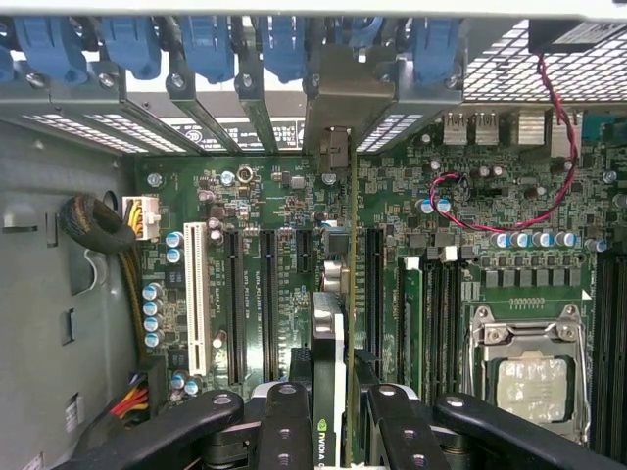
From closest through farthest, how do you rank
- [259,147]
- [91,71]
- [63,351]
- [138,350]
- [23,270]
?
[91,71]
[23,270]
[63,351]
[259,147]
[138,350]

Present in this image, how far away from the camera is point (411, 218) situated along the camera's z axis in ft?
0.75

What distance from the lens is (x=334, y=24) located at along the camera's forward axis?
10.5cm

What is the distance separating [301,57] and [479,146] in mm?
156

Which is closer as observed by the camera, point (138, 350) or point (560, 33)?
point (560, 33)

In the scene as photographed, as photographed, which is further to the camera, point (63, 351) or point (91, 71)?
point (63, 351)

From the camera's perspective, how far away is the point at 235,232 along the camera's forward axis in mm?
221

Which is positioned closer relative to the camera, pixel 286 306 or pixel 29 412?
pixel 29 412

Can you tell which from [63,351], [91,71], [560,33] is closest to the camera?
[560,33]

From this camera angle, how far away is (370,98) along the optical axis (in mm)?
116

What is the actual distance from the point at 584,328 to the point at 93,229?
27.6 centimetres

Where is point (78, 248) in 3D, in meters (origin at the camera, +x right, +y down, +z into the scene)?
(-0.107, 0.004, 0.175)

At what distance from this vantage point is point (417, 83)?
0.11m

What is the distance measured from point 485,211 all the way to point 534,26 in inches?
5.80

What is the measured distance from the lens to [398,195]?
228mm

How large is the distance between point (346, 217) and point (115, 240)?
12.2cm

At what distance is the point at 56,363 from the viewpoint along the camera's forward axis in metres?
0.16

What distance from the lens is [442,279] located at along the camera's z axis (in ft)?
0.75

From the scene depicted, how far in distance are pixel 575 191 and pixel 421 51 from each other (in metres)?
0.18

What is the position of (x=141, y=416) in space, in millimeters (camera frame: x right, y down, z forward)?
(-91, 94, 203)

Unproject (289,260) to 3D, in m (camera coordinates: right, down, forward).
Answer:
(-0.014, 0.013, 0.227)

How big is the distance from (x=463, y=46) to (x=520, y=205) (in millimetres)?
145

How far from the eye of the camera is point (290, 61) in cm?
10.4
